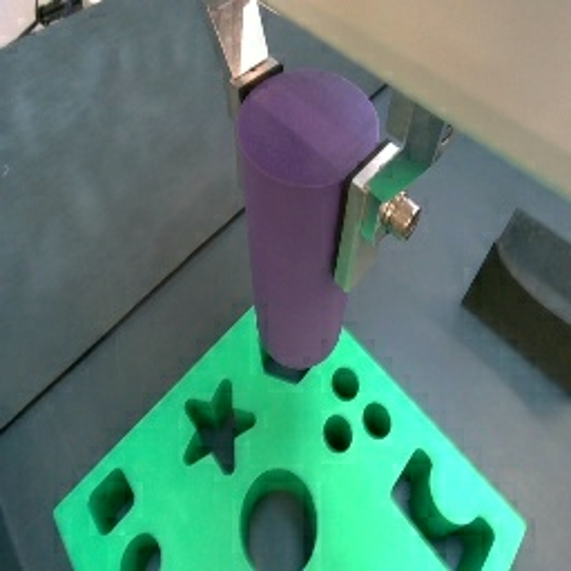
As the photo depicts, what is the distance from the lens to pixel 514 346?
34.5 centimetres

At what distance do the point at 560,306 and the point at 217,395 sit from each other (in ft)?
1.01

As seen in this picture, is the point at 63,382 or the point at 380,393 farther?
the point at 63,382

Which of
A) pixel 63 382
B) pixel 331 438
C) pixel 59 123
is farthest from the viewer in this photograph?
pixel 59 123

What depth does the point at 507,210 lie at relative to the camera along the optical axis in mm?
432

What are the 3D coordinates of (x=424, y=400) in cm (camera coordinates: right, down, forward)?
(13.6, 7.8, 32.3)

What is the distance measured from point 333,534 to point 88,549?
0.16 m

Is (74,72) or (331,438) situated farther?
(74,72)

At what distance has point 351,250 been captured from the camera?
120 mm

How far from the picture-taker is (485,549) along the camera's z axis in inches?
9.10

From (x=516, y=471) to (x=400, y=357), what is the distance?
0.12m

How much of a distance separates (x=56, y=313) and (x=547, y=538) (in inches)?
17.54

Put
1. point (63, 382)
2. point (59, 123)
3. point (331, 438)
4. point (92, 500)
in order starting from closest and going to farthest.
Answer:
1. point (92, 500)
2. point (331, 438)
3. point (63, 382)
4. point (59, 123)

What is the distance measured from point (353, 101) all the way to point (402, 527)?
20.8 centimetres

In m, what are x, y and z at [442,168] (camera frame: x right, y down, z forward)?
(0.223, -0.122, 0.472)

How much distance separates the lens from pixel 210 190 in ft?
1.34

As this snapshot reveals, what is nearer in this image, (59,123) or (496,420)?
(496,420)

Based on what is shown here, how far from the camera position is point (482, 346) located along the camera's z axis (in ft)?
1.14

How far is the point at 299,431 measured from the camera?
0.26 metres

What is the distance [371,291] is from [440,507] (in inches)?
7.11

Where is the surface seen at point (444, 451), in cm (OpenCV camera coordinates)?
(12.1, 9.0, 25.3)

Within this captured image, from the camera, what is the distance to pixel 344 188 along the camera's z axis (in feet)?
0.36

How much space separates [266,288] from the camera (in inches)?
5.83
